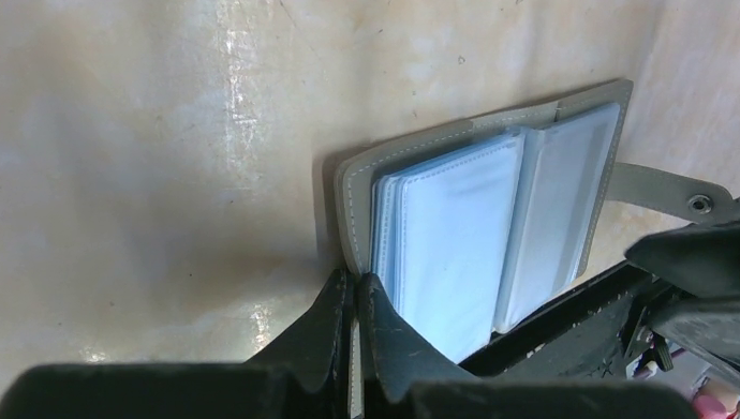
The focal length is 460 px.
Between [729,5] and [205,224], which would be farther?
[729,5]

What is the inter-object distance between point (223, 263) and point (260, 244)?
0.011 metres

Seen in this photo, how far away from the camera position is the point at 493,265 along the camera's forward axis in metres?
0.184

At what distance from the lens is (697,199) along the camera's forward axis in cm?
21.1

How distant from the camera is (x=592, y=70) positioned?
193 mm

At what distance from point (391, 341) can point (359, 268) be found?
5.6 centimetres

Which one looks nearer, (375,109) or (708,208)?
(375,109)

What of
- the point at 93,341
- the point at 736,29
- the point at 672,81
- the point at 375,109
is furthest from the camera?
the point at 736,29

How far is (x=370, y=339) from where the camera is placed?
91 mm

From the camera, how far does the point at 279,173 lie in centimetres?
12.2

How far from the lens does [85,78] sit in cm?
8.7

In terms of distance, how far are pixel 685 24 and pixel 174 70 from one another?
237mm

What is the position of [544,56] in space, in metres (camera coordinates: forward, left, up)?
(0.170, -0.062, 0.055)

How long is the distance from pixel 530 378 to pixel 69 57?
28.9 centimetres

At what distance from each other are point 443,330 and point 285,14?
12.6cm

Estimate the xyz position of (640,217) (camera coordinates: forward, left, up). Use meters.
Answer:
(0.293, -0.169, -0.005)

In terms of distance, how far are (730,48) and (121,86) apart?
31.6 cm

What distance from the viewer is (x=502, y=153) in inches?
6.32

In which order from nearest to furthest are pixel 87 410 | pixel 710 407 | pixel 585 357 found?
1. pixel 87 410
2. pixel 585 357
3. pixel 710 407

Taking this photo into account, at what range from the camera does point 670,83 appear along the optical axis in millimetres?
241

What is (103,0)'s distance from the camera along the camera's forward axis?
8.4 centimetres

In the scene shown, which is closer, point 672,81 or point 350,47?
point 350,47

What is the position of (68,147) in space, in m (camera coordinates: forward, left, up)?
(0.090, 0.060, 0.012)
